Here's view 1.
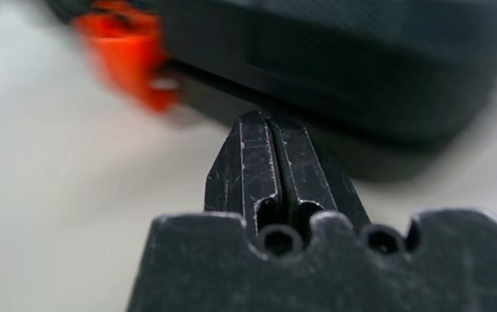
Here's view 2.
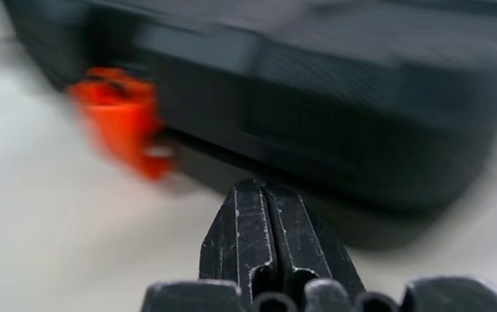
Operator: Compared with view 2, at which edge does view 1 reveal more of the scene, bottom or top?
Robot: bottom
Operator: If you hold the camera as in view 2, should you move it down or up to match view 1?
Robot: down
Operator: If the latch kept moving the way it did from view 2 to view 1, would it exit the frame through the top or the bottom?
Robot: the top
